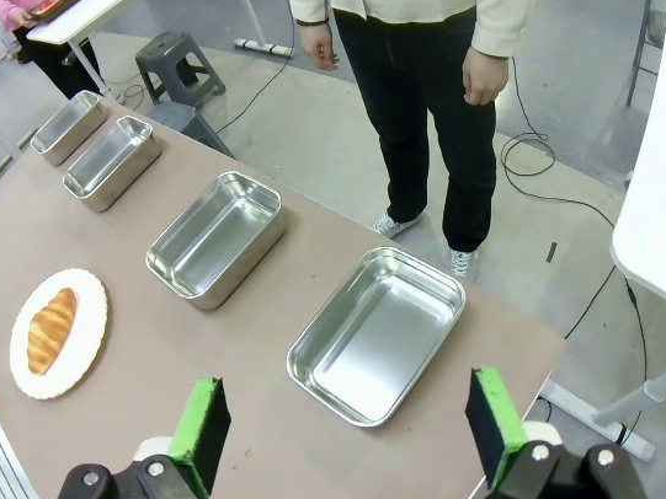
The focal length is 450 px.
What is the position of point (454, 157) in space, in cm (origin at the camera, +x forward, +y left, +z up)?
(109.8, -31.3, 23.7)

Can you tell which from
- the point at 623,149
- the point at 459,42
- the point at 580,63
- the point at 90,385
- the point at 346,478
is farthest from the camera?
the point at 580,63

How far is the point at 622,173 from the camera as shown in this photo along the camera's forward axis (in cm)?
158.0

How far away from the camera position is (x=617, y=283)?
1352 millimetres

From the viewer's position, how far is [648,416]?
107.3cm

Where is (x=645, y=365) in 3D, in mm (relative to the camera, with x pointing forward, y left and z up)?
(1175, -1037, -375)

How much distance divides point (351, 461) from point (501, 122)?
71.20 inches

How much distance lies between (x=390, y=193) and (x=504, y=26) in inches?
35.21

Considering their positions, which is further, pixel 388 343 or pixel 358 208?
pixel 358 208

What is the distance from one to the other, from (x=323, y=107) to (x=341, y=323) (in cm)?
183.6

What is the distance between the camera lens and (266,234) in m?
0.568

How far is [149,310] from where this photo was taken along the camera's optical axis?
1.939ft

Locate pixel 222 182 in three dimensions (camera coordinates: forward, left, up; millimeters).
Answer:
(625, 160, 98)

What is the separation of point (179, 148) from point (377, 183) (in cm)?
115.7

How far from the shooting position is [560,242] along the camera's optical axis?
1.481m

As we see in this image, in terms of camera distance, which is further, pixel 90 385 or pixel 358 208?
pixel 358 208

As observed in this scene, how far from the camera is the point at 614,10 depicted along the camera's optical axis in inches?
88.11

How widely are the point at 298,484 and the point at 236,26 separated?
10.107 feet

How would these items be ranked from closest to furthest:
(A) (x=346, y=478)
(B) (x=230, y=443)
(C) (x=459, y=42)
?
(A) (x=346, y=478)
(B) (x=230, y=443)
(C) (x=459, y=42)

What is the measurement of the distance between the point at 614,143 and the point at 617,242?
1.541 metres

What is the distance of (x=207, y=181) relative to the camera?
2.298 feet

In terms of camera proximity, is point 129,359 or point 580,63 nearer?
point 129,359

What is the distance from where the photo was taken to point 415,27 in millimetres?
751
